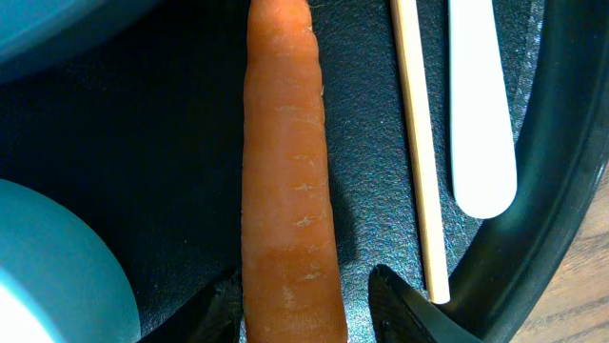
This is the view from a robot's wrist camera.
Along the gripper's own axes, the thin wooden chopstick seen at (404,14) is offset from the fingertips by 31 millimetres right, 74 millimetres up and 35 millimetres forward.
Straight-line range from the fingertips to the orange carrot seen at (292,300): 22 millimetres.
